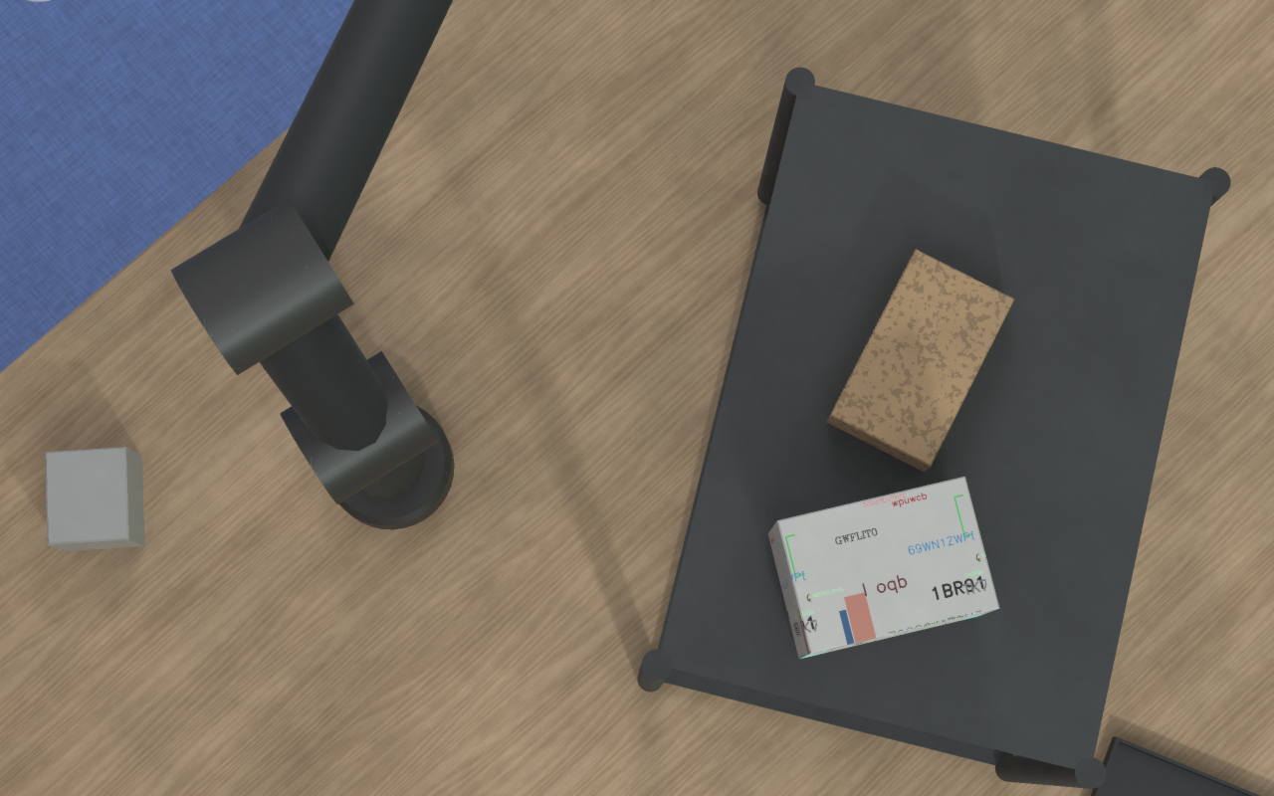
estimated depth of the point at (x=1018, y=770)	1.35 m
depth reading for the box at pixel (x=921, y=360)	1.20 m
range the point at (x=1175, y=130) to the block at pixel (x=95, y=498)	0.77 m
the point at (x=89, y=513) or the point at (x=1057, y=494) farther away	the point at (x=89, y=513)
